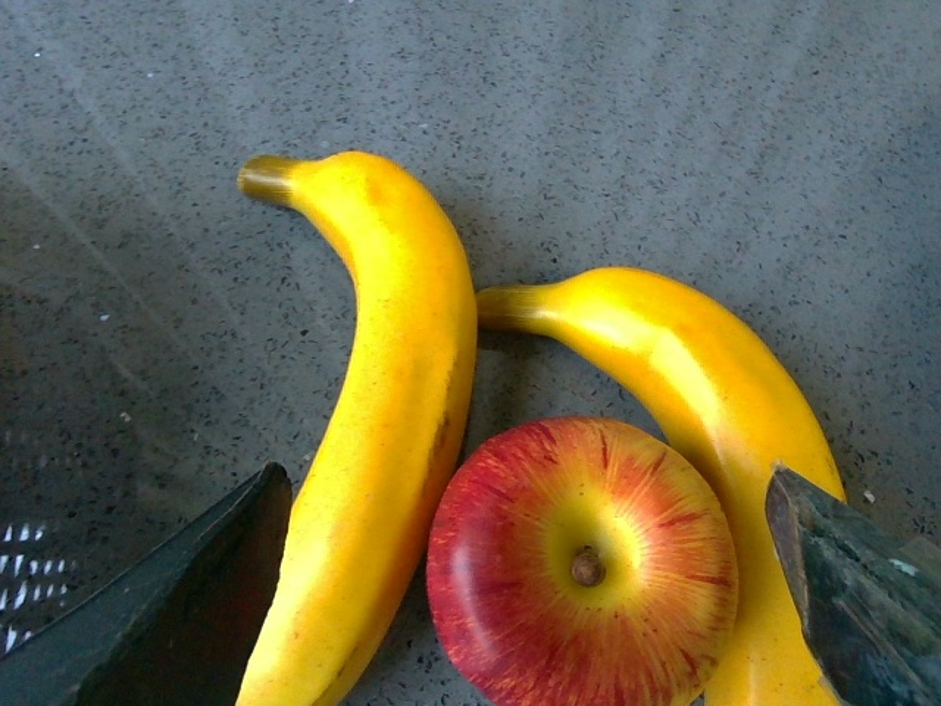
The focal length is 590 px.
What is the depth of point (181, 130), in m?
0.258
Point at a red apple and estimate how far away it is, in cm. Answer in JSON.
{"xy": [584, 562], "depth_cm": 12.3}
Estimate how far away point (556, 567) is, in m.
0.124
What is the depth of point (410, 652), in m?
0.172
